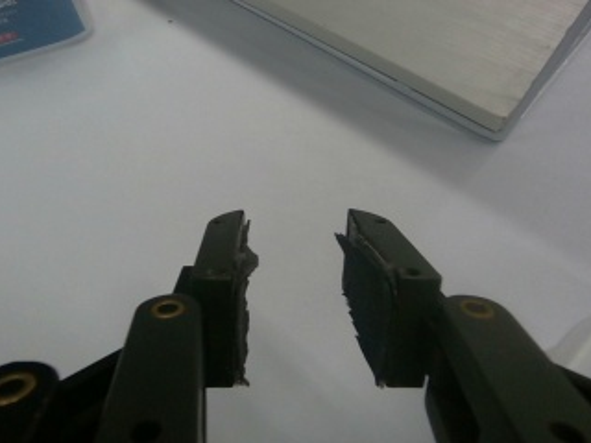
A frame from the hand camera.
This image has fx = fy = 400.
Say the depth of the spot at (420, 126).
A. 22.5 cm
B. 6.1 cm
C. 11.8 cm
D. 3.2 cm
A
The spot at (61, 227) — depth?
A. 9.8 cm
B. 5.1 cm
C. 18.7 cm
C
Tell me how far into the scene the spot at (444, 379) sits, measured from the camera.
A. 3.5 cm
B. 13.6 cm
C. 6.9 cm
C
